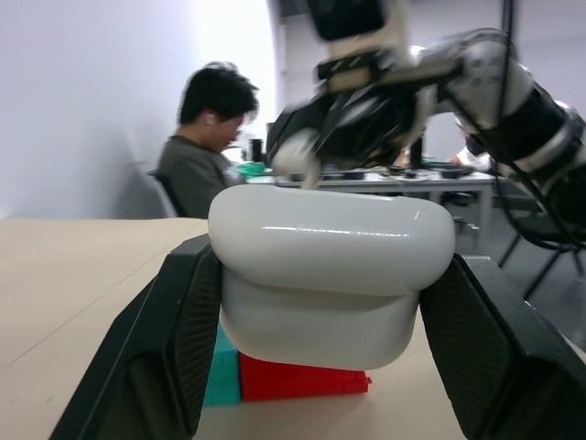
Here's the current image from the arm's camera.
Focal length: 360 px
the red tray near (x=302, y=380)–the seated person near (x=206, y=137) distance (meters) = 0.98
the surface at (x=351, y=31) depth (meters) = 0.19
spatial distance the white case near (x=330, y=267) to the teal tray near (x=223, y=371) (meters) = 0.16
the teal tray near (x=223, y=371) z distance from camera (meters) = 0.21
